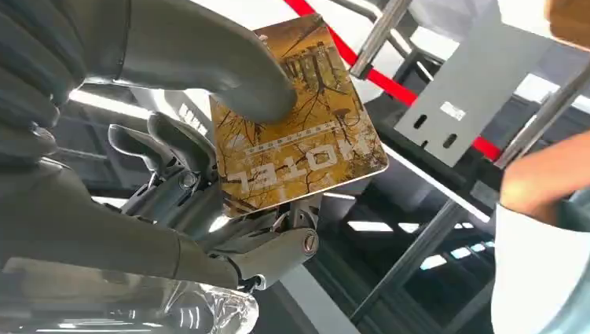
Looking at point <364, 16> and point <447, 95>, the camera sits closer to point <447, 95>.
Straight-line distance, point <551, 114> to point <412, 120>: 57.5 centimeters.
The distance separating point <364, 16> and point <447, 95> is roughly 200.7 centimeters.
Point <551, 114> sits 118.6 centimeters from the camera.
